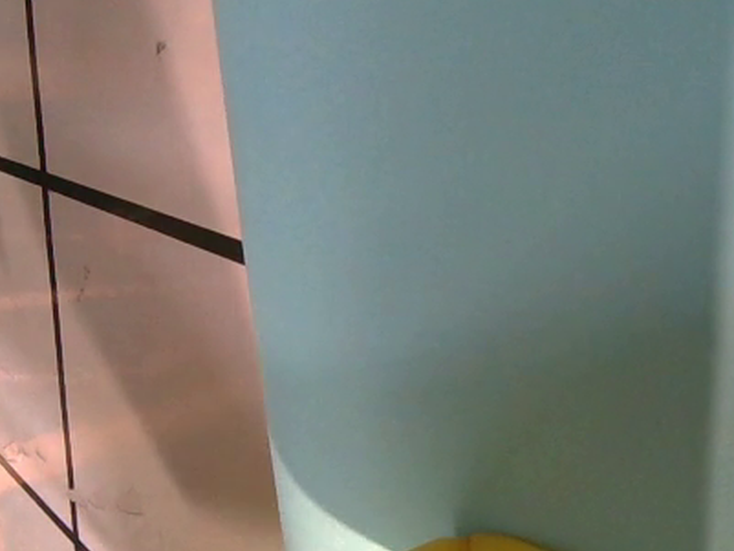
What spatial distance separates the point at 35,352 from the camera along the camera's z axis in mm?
207

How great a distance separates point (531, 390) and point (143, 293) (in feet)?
0.323

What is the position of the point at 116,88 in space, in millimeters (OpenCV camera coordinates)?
(-48, -36, 147)

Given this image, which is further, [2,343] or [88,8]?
[2,343]

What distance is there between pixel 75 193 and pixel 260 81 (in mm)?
80

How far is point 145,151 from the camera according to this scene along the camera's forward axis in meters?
0.142

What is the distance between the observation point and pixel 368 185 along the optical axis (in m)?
0.091

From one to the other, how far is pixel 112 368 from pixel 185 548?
0.142 ft

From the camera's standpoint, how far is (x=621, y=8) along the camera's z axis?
0.201ft

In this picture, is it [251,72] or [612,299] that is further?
[251,72]

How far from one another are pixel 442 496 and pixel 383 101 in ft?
0.162

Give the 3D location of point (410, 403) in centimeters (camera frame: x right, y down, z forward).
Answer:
(0.6, 1.6, 9.2)

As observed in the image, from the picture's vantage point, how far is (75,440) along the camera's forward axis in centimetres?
19.4

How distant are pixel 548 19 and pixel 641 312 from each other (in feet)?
0.094

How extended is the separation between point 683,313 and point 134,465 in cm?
14.0

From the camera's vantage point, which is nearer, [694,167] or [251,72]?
[694,167]

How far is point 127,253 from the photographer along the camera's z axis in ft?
0.506

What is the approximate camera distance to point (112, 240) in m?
0.159

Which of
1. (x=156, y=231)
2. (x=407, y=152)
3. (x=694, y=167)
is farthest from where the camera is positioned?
(x=156, y=231)

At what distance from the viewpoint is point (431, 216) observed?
3.29 inches

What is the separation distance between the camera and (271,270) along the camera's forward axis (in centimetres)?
11.2

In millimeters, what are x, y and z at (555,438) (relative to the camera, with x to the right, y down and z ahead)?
(20, 18, 75)

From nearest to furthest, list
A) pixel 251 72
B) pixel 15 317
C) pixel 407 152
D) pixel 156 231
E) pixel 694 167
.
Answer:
pixel 694 167 < pixel 407 152 < pixel 251 72 < pixel 156 231 < pixel 15 317
